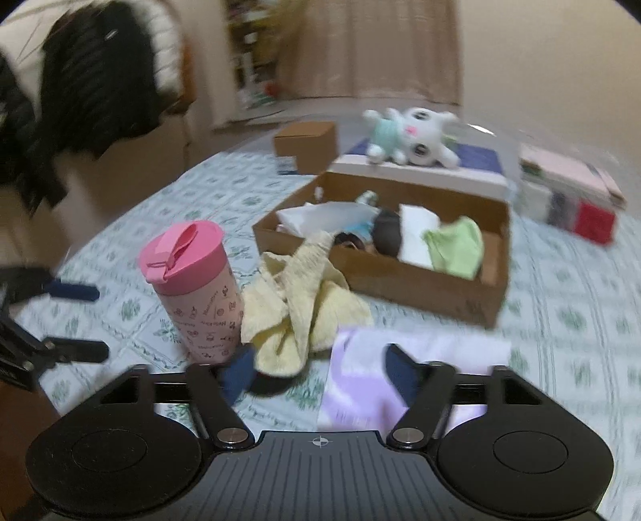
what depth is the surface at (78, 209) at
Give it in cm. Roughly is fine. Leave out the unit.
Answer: 112
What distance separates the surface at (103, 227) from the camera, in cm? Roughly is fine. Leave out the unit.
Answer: 129
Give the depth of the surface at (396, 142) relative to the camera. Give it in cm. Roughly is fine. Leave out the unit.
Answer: 53
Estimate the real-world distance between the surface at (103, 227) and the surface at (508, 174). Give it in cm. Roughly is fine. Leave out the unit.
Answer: 177
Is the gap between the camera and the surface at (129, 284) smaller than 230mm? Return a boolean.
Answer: False
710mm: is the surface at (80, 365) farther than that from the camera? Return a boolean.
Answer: False
